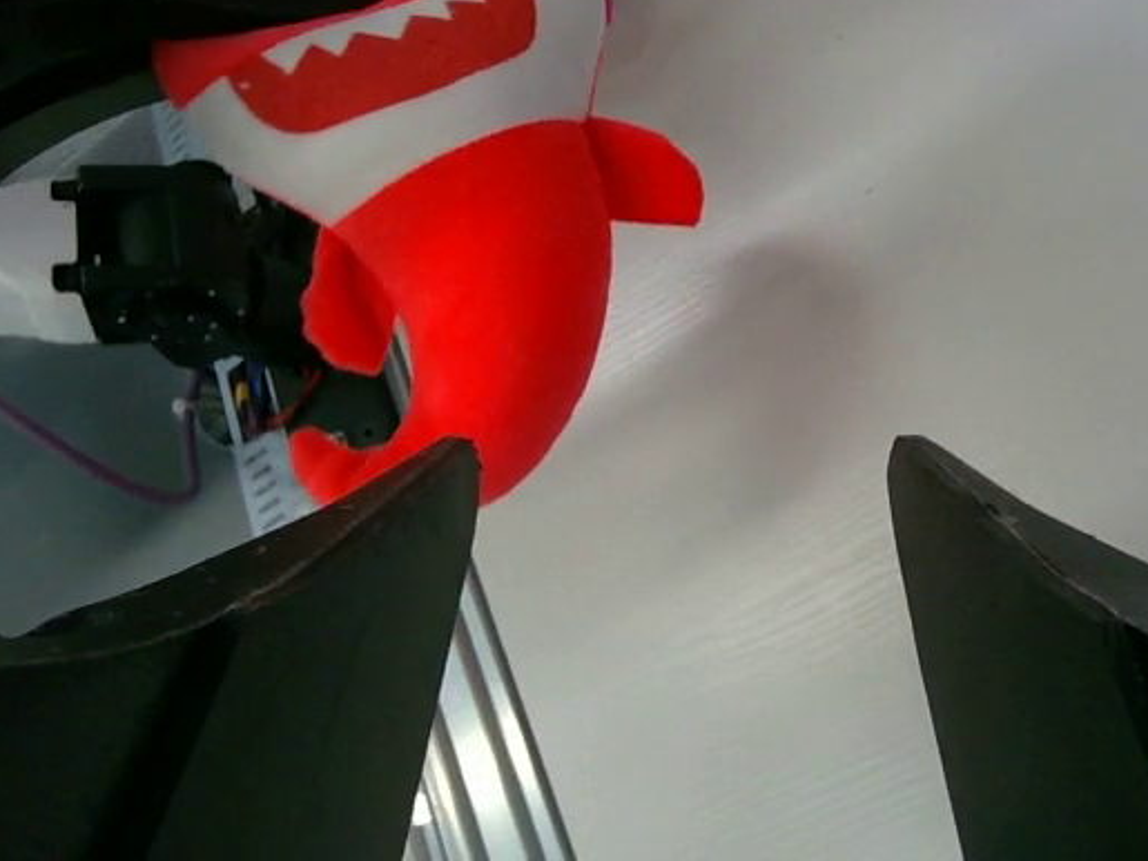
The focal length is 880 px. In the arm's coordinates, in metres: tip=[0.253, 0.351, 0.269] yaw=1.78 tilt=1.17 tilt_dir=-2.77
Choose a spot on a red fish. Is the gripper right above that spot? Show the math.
Red fish: at (424, 123)
Where the gripper would land: (903, 526)
Error right in the picture ≈ -0.090 m
Error up in the picture ≈ 0.097 m
Picture right, in the arm's axes = (cos(yaw), sin(yaw)) = (cos(1.78), sin(1.78)) = (-0.208, 0.978)
Picture up, in the arm's axes = (-sin(yaw), cos(yaw)) = (-0.978, -0.208)
Move = error right × picture right + error up × picture up = -0.090 × (-0.208, 0.978) + 0.097 × (-0.978, -0.208) = (-0.076, -0.108) m
Goal = tip + move = (0.253, 0.351) + (-0.076, -0.108) = (0.177, 0.243) m
Distance to move = √((-0.076)² + (-0.108)²) = 0.132 m
Lined up (within 0.02 m)? 0.132 ≥ 0.02, so no
